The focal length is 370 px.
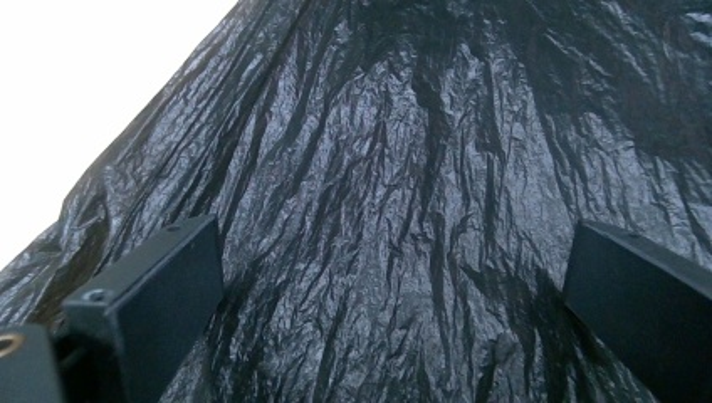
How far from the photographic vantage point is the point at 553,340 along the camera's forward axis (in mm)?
83

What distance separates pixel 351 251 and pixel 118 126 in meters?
0.09

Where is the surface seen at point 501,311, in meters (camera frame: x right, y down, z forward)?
(0.039, 0.029, 0.097)

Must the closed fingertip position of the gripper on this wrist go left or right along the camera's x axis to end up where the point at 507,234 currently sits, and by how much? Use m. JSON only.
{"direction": "right", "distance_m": 0.035}

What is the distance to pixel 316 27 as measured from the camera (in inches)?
5.72

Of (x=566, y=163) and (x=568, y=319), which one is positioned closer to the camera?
(x=568, y=319)

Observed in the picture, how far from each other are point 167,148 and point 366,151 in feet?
0.21

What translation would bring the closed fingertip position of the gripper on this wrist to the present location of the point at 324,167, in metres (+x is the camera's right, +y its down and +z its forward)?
(-0.019, -0.017, 0.004)

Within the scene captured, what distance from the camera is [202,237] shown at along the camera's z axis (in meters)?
0.07

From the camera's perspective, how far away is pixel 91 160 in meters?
0.11

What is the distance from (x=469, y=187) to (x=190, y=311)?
0.08 meters

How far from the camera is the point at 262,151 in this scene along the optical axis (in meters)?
0.12

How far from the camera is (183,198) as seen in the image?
0.356ft

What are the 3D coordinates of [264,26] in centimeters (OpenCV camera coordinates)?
(-3.6, -6.9, 14.3)

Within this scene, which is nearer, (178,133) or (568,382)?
(568,382)

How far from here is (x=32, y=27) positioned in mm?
139

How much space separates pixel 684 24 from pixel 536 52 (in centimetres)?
6.9

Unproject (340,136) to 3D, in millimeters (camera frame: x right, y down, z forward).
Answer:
(-5, -22, 122)

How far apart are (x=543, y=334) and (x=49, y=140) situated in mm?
153

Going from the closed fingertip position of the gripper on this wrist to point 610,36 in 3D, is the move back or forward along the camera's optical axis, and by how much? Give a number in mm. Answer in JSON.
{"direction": "forward", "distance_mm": 37}

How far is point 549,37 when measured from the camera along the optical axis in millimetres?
148

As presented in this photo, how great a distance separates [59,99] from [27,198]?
39mm

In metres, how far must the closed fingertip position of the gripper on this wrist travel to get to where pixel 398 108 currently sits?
0.04

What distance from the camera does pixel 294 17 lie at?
146mm

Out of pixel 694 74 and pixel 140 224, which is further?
pixel 694 74
